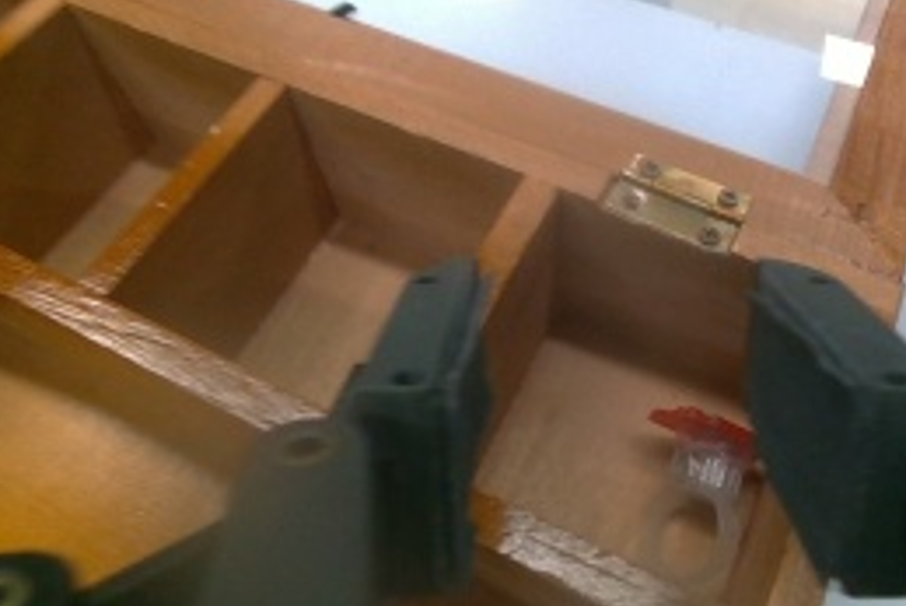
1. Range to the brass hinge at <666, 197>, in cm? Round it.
14 cm
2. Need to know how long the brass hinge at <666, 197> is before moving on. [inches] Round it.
1 in
